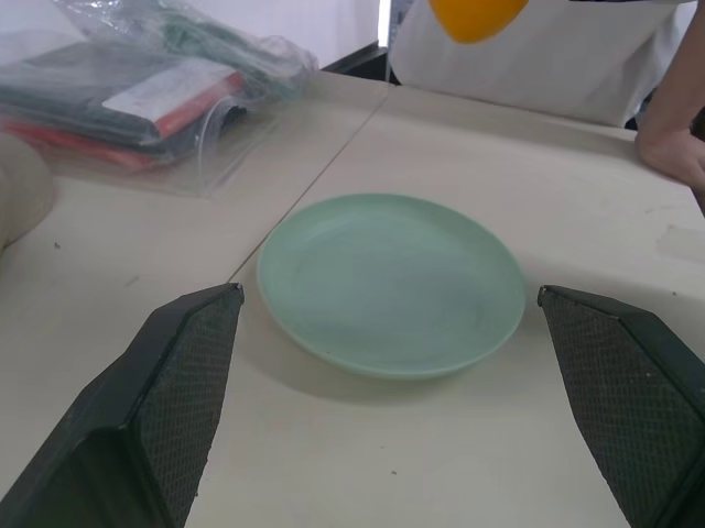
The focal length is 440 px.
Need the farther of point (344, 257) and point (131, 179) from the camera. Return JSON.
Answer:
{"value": "point (131, 179)"}
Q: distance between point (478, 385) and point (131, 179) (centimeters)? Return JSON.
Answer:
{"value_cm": 37.0}
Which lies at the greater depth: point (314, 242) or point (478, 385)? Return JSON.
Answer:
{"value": "point (314, 242)"}
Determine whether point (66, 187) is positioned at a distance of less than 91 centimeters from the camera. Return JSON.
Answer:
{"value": true}
